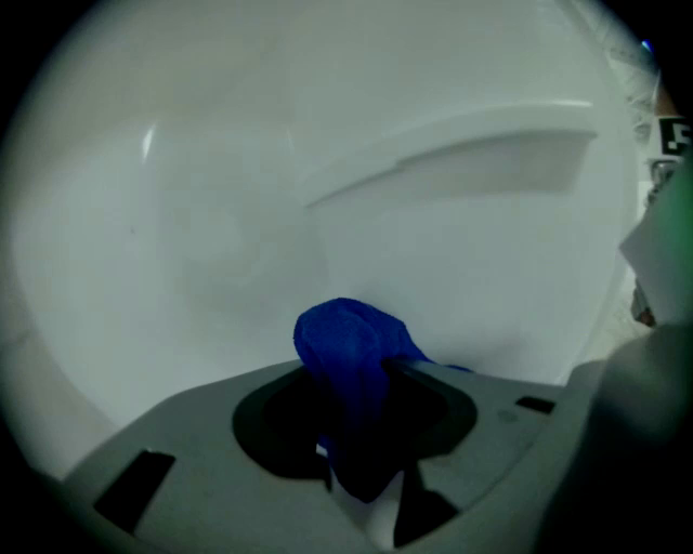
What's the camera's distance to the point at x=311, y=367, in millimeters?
76
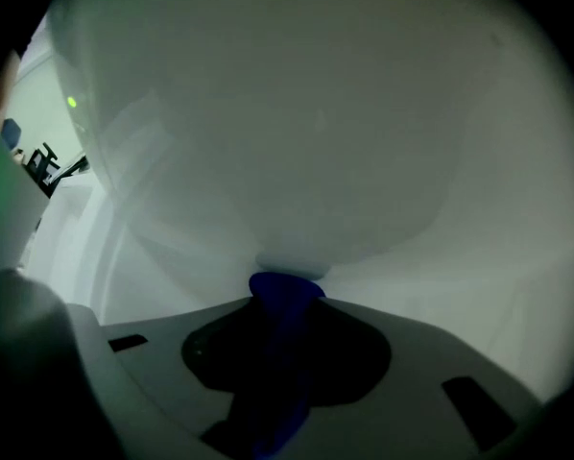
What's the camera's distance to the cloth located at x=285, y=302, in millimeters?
100
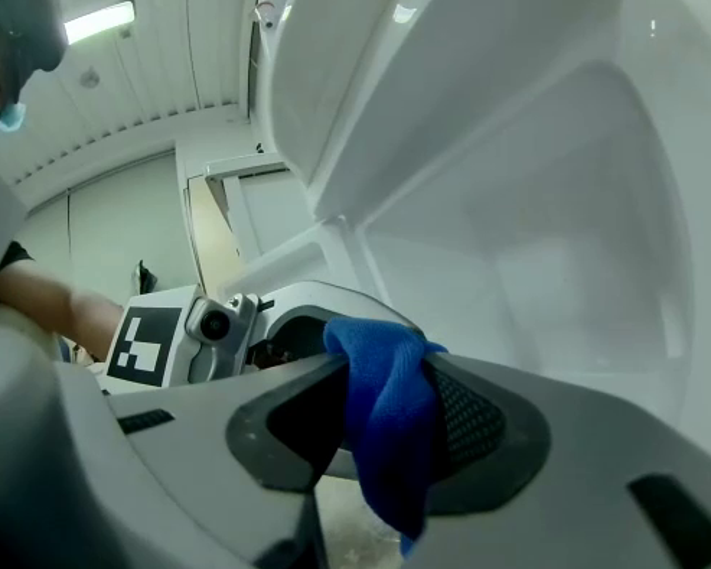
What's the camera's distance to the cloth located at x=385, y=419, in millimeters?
85
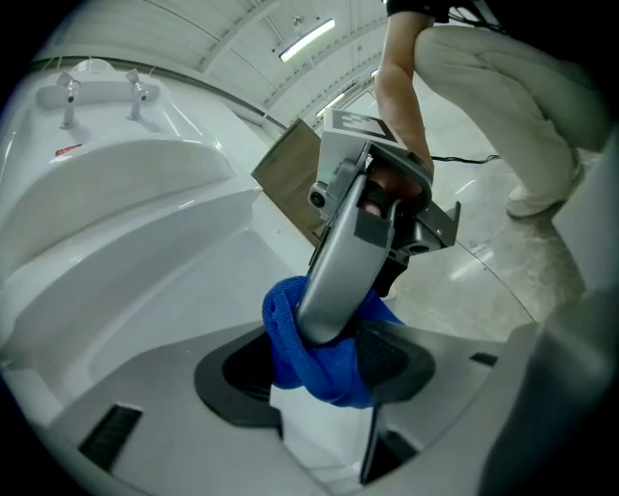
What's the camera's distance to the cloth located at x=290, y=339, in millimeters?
53
